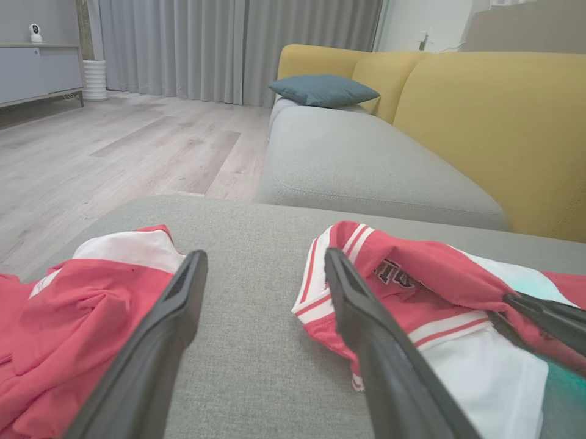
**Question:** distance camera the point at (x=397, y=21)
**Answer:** 2.677 m

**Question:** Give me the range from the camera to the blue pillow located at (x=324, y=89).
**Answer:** 1.659 m

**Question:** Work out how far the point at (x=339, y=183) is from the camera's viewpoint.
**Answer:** 0.672 m

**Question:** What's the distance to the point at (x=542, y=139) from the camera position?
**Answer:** 0.699 m

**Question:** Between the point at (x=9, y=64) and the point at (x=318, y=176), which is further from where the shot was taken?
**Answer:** the point at (x=9, y=64)

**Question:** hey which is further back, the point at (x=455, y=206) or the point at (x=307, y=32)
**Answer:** the point at (x=307, y=32)

